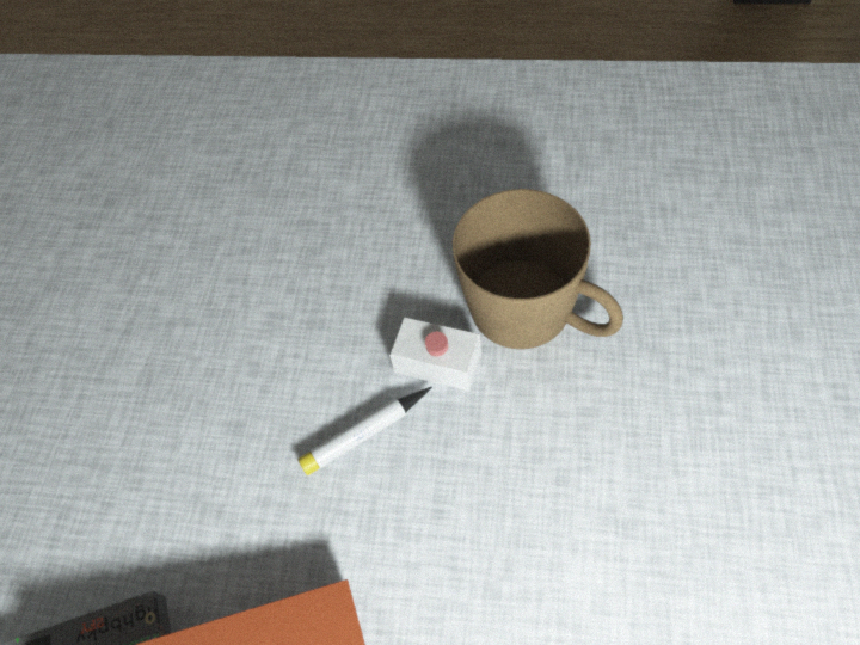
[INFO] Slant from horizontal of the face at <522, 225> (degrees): 84 deg
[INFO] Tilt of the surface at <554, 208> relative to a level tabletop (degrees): 87 deg
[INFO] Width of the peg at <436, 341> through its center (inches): 0.7 in
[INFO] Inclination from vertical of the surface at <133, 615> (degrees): 90 deg
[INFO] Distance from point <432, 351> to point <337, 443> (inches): 3.8 in
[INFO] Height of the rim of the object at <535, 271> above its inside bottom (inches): 3.2 in
